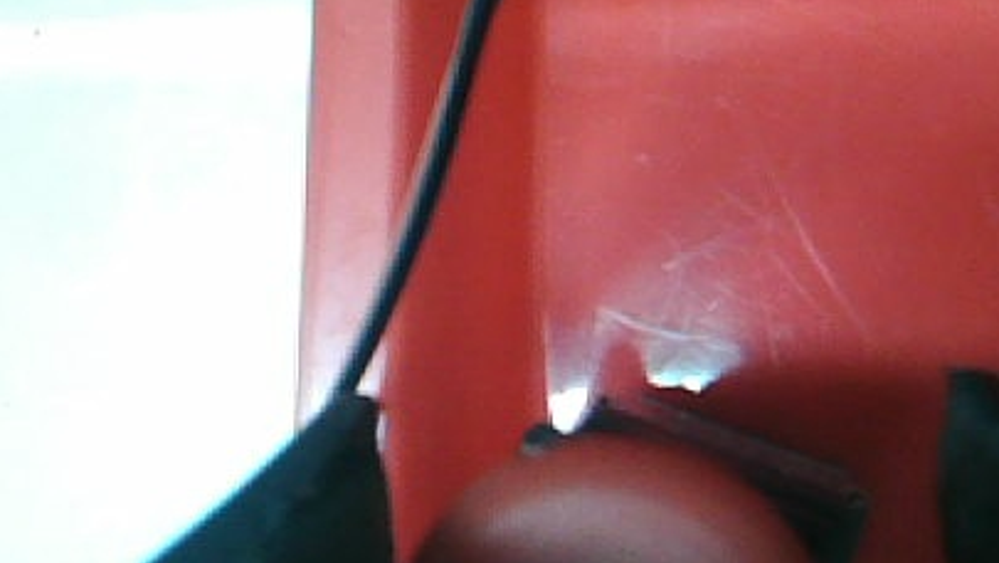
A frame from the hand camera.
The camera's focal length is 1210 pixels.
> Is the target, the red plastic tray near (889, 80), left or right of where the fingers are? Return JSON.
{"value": "right"}
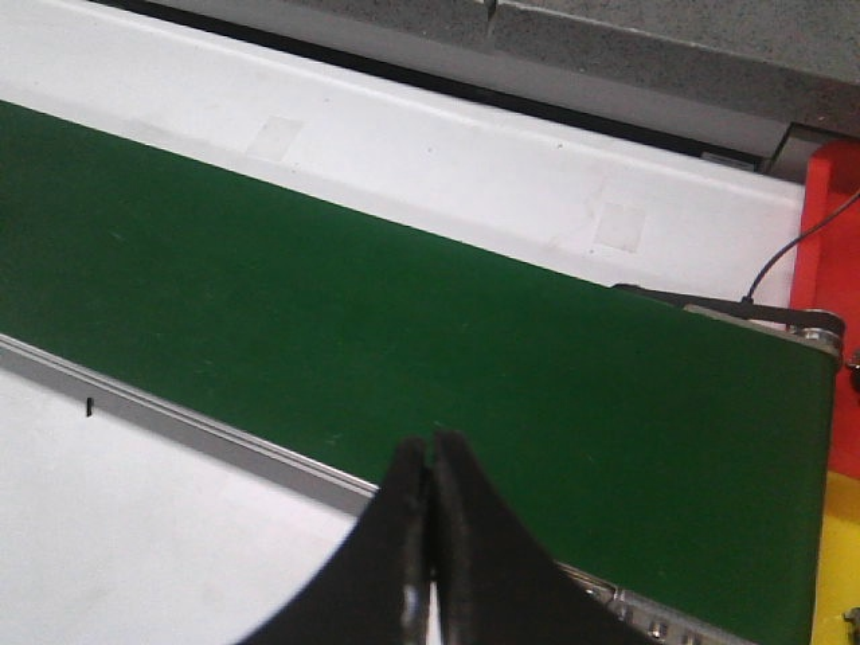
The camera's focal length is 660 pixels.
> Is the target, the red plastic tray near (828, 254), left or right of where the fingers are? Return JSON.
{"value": "right"}
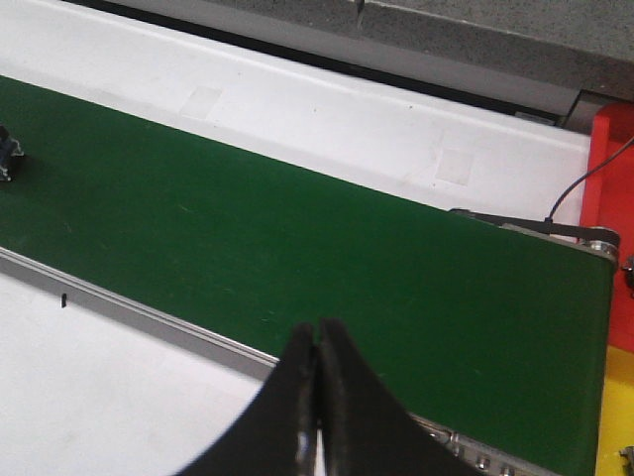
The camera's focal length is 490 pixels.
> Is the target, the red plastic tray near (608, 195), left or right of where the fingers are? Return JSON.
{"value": "right"}
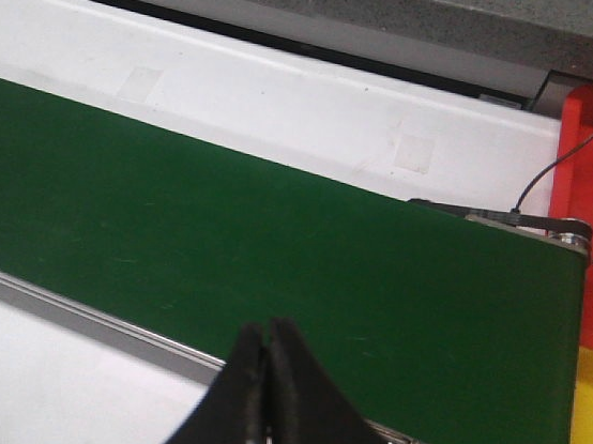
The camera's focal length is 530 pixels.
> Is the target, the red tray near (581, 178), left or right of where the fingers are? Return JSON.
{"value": "right"}
